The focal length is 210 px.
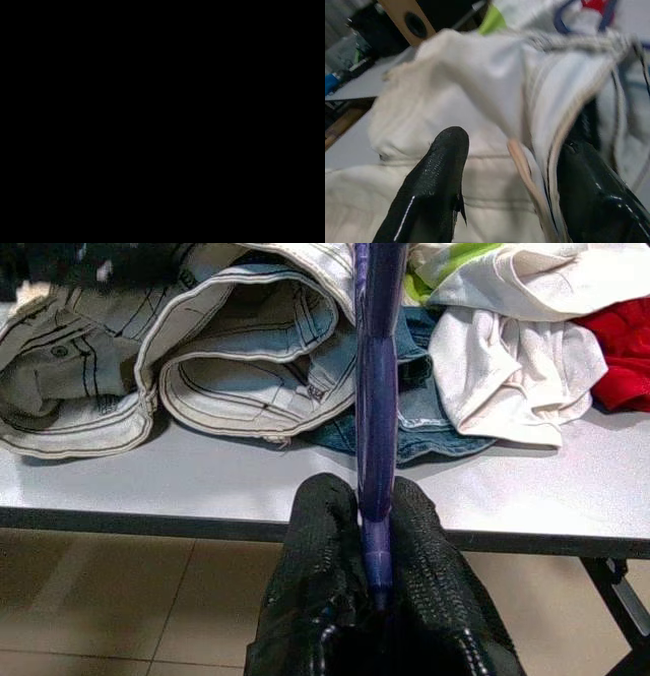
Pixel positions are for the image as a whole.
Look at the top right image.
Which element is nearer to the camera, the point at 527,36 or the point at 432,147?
the point at 432,147

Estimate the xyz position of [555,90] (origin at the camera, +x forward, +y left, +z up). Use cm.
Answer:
(8.6, -2.8, 1.3)

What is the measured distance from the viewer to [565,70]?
0.089 metres

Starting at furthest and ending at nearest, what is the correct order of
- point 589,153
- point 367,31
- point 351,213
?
point 367,31
point 351,213
point 589,153

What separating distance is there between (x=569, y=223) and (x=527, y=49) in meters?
0.089

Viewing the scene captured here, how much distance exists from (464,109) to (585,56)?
3.20 inches

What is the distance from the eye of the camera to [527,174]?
0.071 meters

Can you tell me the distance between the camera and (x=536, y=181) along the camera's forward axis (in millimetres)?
72

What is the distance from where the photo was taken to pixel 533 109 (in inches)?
3.65

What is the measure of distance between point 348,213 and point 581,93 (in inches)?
10.79

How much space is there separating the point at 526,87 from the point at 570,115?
39 millimetres

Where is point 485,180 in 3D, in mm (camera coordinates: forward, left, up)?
(125, 2, -36)

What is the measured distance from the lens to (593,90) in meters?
0.076

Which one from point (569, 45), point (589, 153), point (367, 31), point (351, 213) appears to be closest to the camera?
point (589, 153)

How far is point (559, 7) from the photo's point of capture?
0.831 ft

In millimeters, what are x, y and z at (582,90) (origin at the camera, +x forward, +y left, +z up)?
(78, -36, 13)

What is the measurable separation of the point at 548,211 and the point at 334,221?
27.6 cm

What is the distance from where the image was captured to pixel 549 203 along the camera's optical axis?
0.071m

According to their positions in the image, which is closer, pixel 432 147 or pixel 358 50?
pixel 432 147

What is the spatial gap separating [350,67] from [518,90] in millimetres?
1300

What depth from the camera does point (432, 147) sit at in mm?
79

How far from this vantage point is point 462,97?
0.468 feet

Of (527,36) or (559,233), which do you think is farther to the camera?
(527,36)
